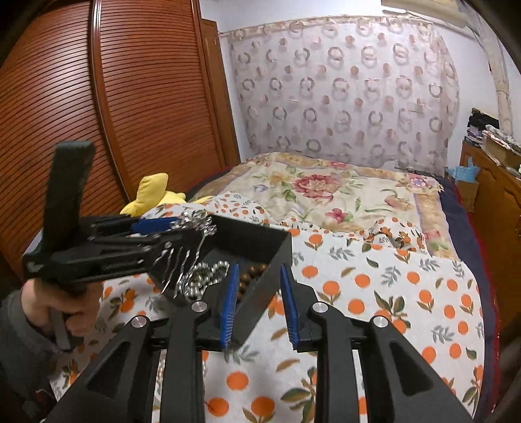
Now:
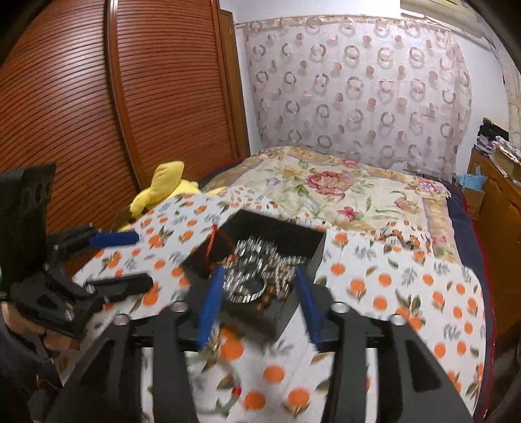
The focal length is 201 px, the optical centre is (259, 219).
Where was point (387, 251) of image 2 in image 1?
[365, 249]
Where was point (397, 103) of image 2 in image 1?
[384, 101]
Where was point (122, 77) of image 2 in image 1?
[107, 93]
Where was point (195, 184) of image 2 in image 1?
[182, 195]
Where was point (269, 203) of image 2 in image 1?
[255, 209]
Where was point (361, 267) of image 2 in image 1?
[336, 269]
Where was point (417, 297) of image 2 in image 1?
[400, 297]
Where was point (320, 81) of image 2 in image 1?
[305, 85]
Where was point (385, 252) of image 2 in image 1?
[363, 251]
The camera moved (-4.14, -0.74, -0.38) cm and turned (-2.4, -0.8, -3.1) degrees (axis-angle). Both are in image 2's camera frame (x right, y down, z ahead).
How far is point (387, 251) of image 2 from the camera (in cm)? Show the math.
Same point in image 1: (365, 249)
Lens distortion: too large to triangulate
Depth ≈ 25.9 cm
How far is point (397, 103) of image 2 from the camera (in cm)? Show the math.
Same point in image 1: (384, 101)
Lens distortion: too large to triangulate
Depth ≈ 125.4 cm
